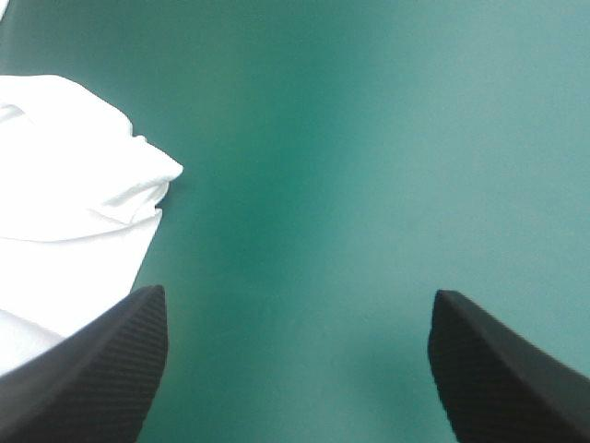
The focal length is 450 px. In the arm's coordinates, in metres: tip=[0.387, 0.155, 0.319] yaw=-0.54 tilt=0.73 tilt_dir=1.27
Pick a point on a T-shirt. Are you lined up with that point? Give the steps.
T-shirt: at (65, 203)
Spot straight below the gripper: (359, 348)
Error right in the image ≈ -0.252 m
Error up in the image ≈ 0.119 m
Image right, in the arm's axes = (cos(yaw), sin(yaw)) = (cos(-0.54), sin(-0.54)) = (0.858, -0.514)
Image up, in the arm's axes = (-sin(yaw), cos(yaw)) = (0.514, 0.858)
Move = error right * image right + error up * image up = -0.252 * (0.858, -0.514) + 0.119 * (0.514, 0.858) = (-0.155, 0.232) m
Goal = tip + move = (0.387, 0.155) + (-0.155, 0.232) = (0.232, 0.387) m
Distance to move = sqrt((-0.155)^2 + 0.232^2) = 0.279 m
Lined up (within 0.02 m)? 0.279 >= 0.02, so no
